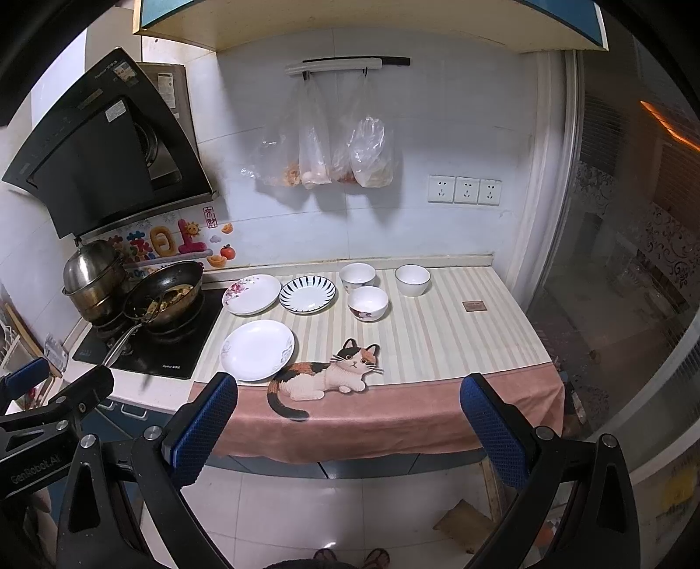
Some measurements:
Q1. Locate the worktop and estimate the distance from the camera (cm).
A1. (460, 333), 69cm

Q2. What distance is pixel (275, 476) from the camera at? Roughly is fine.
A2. 104cm

